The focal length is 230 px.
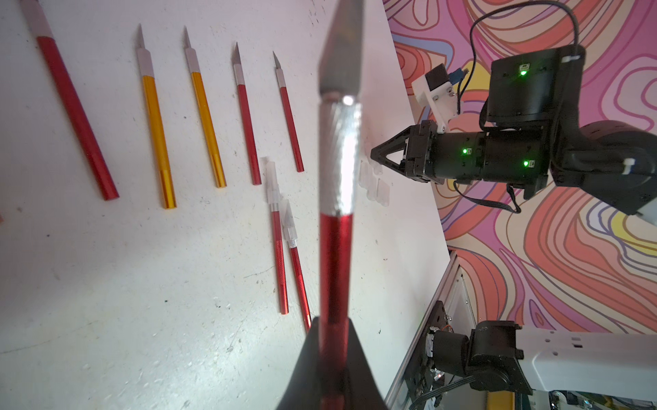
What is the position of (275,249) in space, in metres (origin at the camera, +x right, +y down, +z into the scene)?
(-0.053, 0.045, 0.229)

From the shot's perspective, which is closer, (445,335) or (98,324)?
(98,324)

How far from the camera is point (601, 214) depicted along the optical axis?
463 millimetres

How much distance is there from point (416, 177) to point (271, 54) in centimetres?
23.4

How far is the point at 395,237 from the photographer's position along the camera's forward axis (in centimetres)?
41.2

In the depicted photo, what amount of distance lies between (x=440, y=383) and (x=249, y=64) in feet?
1.899

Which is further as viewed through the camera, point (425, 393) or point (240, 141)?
point (425, 393)

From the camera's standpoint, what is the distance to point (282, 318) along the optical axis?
8.81 inches

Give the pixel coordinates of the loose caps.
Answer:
[373,180]

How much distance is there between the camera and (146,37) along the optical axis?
176mm

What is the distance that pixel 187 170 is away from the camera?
18.3 cm

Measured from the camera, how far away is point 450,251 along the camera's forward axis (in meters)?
0.659

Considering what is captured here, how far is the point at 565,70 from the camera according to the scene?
0.218 meters

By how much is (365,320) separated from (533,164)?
26.6 cm

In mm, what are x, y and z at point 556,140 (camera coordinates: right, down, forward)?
(235, -59, 237)

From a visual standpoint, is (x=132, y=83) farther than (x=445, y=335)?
No

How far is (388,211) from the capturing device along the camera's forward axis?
411 millimetres

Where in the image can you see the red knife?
[336,248]

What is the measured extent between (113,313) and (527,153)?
0.383 m
